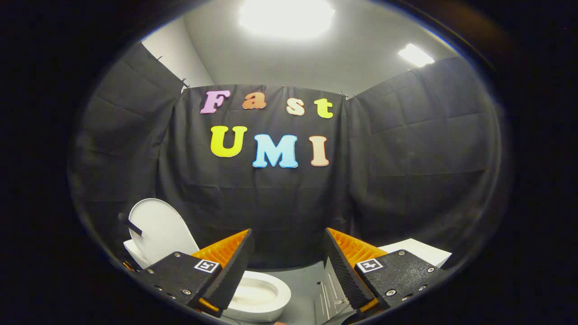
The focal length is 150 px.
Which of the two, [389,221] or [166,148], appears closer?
[389,221]

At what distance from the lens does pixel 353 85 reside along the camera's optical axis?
218.2 cm

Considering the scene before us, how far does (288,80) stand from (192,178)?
2453 millimetres

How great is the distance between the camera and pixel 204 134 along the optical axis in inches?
42.70

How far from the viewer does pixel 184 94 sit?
1060 millimetres

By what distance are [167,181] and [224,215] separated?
60.0cm

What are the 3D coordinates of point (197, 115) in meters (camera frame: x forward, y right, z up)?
(1.090, -0.894, 0.571)

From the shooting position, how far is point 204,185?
3.308 ft

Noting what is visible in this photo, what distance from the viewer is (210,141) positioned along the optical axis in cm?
109.1

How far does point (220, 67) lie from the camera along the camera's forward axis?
1.87 metres

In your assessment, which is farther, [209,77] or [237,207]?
[209,77]

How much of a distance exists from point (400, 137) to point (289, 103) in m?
1.02

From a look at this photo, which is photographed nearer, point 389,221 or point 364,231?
point 389,221

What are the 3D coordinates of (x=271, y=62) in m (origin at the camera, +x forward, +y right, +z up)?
(1.887, -0.369, 2.074)

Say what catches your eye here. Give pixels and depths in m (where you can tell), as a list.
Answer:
- pale ceiling (361, 67): 1.740 m
- white oval plastic toilet lid (158, 230)
- white ceramic toilet bowl (262, 293)
- smooth grey floor (307, 280)
- black cloth wall (280, 203): 1.098 m
- short dark handle-like stub (127, 223)

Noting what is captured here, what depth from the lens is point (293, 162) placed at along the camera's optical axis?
117.0cm

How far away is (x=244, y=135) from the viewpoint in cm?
116.1

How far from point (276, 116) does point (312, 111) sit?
1.173 feet
